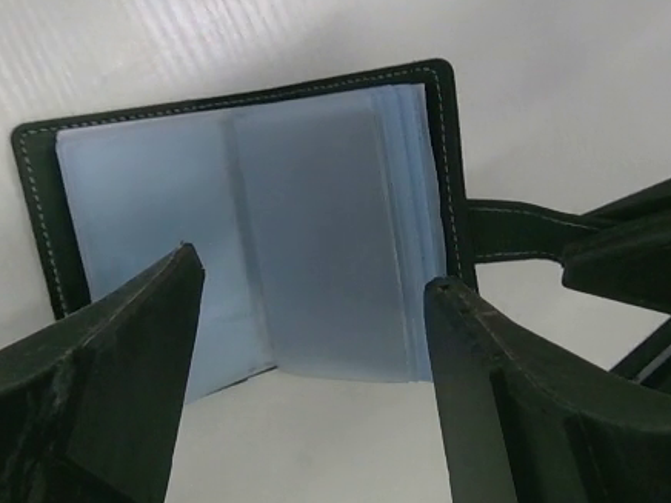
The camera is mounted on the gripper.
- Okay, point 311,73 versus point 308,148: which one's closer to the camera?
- Point 308,148.
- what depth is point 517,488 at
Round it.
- ~8 cm.
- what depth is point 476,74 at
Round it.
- ~26 cm.
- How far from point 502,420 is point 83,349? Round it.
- ~6 cm.
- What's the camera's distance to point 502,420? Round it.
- ~8 cm.
